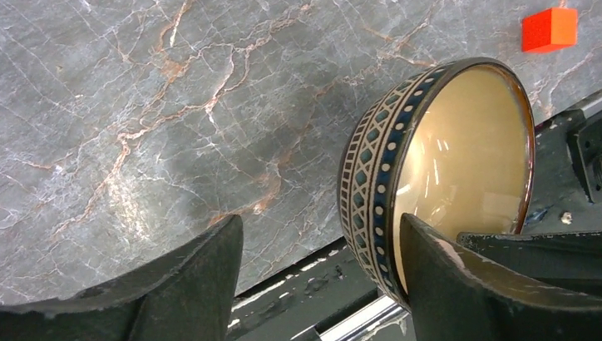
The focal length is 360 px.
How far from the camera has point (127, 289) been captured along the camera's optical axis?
7.9cm

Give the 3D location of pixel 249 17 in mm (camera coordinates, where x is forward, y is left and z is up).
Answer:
(213, 29, 89)

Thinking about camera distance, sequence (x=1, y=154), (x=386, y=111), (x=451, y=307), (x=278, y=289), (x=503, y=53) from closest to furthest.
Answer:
(x=451, y=307) → (x=386, y=111) → (x=1, y=154) → (x=278, y=289) → (x=503, y=53)

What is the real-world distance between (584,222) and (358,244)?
0.28 metres

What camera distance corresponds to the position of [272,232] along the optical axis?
0.22m

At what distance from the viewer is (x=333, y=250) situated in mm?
237

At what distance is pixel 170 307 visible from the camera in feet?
0.26

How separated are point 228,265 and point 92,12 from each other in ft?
0.51

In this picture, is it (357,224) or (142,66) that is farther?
(142,66)

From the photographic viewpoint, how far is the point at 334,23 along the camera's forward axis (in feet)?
0.74

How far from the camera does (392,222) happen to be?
0.385 ft

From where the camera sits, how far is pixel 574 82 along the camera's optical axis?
0.28m

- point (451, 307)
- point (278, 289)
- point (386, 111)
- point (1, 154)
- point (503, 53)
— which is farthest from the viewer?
point (503, 53)

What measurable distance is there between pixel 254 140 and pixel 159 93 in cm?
5.7

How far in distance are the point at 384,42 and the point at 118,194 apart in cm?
18.6

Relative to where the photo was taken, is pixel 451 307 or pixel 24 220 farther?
pixel 24 220

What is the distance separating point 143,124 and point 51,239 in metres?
0.08

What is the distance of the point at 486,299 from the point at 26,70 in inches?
8.74

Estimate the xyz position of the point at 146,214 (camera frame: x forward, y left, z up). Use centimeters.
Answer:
(20.5, 8.6, -2.5)

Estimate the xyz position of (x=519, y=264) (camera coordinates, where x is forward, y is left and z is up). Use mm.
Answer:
(162, -104, -45)

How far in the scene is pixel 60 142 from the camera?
7.56 inches

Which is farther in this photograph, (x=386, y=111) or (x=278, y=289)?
(x=278, y=289)

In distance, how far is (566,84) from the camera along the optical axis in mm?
283
